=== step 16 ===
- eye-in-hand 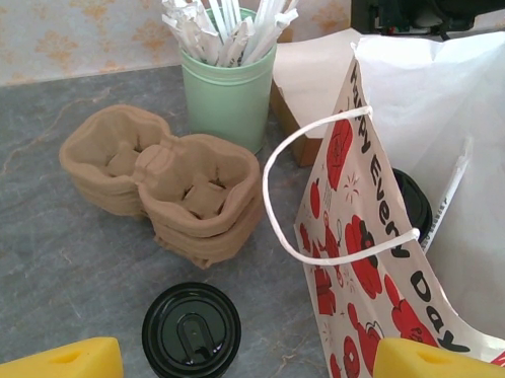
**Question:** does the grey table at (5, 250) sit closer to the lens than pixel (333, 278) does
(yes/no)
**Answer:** No

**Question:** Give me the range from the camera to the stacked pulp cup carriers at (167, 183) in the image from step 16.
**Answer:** 40.2 cm

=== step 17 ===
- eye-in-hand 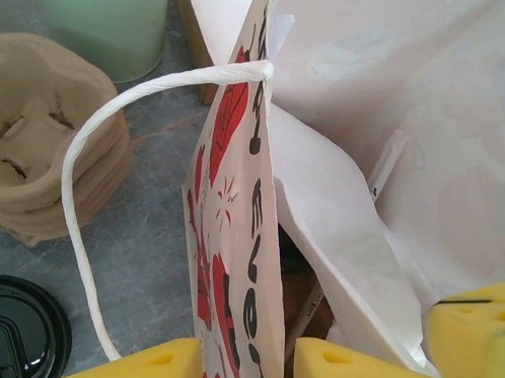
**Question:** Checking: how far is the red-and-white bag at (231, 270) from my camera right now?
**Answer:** 13.2 cm

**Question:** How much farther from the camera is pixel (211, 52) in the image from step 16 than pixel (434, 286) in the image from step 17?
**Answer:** 17.1 cm

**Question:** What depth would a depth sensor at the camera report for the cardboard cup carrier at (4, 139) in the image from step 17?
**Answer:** 26.3 cm

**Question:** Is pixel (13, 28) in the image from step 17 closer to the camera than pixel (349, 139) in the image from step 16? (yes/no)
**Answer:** No

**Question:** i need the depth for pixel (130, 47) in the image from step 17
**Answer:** 34.1 cm

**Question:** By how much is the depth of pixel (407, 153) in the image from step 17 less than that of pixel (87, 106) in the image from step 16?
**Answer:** 34.3 cm

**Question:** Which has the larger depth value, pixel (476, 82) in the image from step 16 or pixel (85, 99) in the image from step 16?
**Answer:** Pixel (85, 99) in the image from step 16

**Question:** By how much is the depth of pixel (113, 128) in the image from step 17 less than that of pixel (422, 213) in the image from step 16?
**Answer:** 10.9 cm

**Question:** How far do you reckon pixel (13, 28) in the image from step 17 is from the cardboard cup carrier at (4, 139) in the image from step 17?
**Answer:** 16.5 cm

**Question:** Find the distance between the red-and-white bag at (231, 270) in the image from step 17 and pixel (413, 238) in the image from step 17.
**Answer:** 14.5 cm

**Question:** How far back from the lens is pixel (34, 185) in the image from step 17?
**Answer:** 21.3 cm

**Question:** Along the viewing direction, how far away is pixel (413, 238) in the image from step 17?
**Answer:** 23.5 cm

